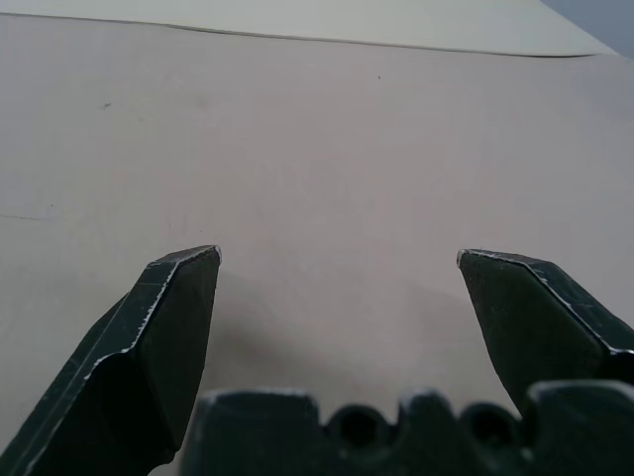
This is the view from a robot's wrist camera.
Question: Can you tell how much farther the camera is from point (360, 361) than from point (550, 322)?
Answer: 4.0 cm.

Question: In terms of distance to the camera, which is greater: point (568, 365) or point (275, 367)?
Answer: Point (275, 367).

Question: Looking from the camera, how much further away is point (68, 244) than point (375, 412)?
Answer: 6.3 cm.

Question: how far between point (360, 361) and point (550, 322)
Answer: 5.2 cm.

Question: From where this photo was taken, how far away is point (339, 299)?
Answer: 11.9 cm.

Question: Estimate, in the real 3D scene, the distance from point (339, 299) to point (568, 365).
Answer: 6.6 cm.

Question: Roughly how far is point (375, 412) from point (68, 244) in the actual scene?
Answer: 10.9 cm.

